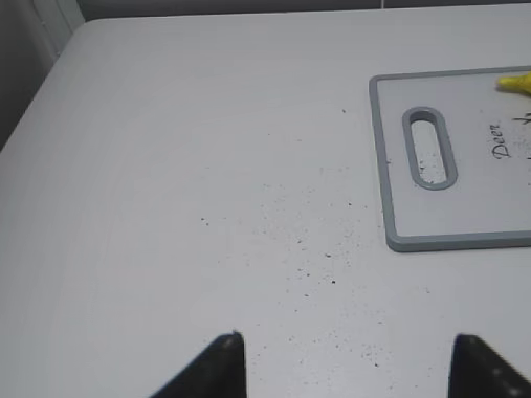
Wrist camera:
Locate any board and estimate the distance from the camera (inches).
(504, 225), 16.1 in

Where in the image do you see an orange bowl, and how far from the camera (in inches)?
no orange bowl in this image

